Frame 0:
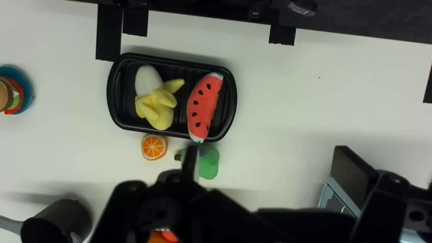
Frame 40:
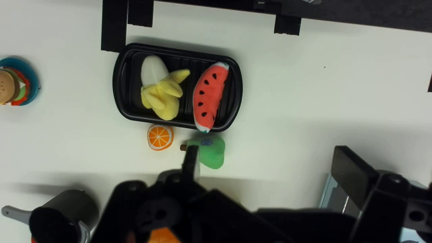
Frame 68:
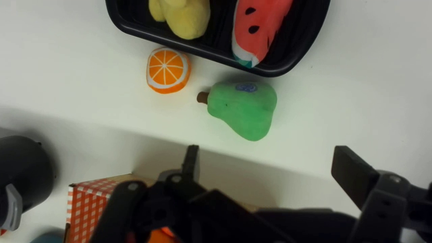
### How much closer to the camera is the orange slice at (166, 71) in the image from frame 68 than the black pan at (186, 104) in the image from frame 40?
9.2 in.

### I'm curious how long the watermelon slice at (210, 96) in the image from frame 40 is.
5.1 in.

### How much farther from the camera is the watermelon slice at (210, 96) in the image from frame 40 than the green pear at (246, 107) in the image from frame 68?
7.9 in.

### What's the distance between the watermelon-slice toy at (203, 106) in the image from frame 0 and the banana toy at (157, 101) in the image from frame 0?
3.5 in.

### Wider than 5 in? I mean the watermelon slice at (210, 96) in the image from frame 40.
No.

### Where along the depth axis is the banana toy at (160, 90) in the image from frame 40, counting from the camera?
18.4 in.

